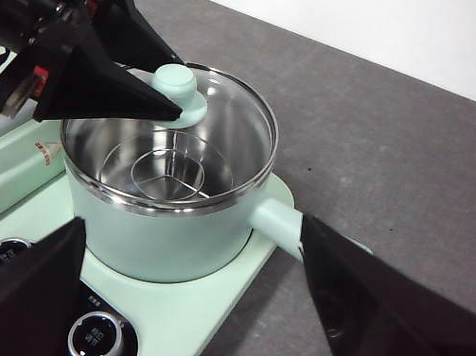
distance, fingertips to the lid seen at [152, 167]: 9.5 inches.
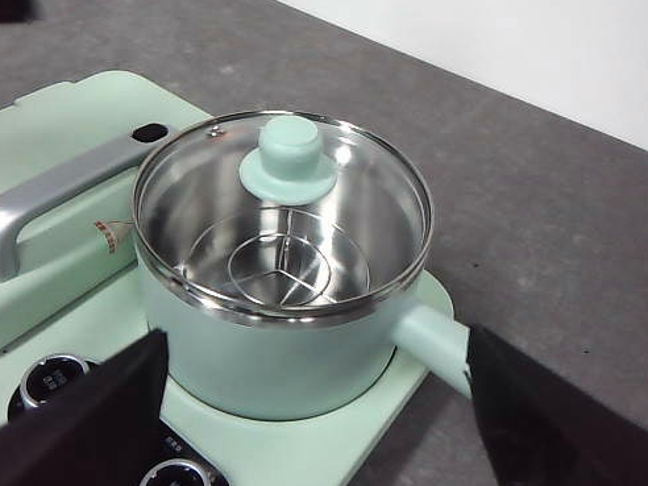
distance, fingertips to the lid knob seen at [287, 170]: 6.5 inches.
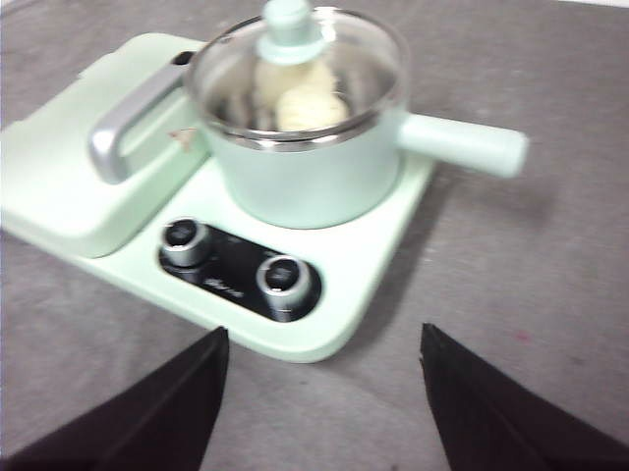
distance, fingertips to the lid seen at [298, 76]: 10.6 inches.
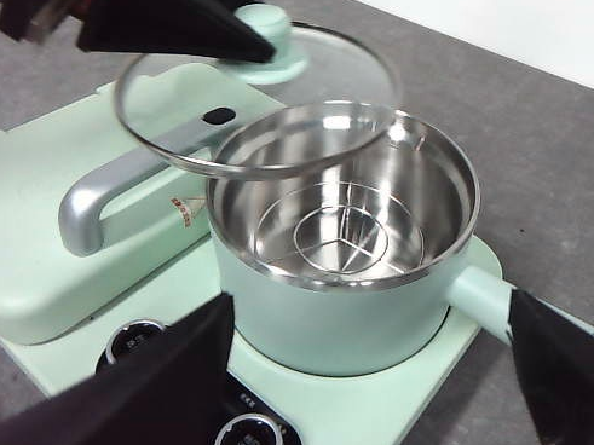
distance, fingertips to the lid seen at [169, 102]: 14.8 inches.
